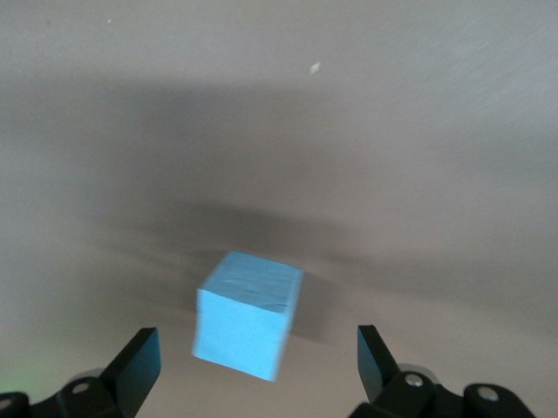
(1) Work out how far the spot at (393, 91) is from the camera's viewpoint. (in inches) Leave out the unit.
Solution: 8
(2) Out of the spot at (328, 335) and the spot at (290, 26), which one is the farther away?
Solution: spot at (328, 335)
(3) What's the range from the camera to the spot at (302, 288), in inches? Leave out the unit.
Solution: 11
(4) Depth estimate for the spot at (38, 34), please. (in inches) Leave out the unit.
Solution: 10
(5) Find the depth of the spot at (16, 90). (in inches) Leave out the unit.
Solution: 11
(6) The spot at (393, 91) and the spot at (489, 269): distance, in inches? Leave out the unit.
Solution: 6
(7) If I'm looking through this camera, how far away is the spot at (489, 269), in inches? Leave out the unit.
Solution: 9
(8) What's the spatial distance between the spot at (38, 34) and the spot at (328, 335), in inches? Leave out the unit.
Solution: 13
